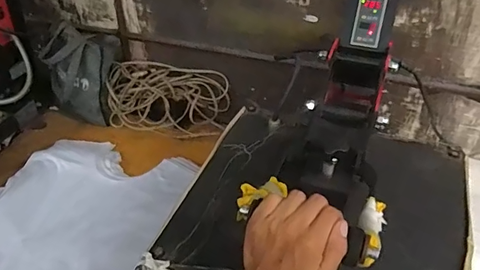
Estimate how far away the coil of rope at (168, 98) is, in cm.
122.4
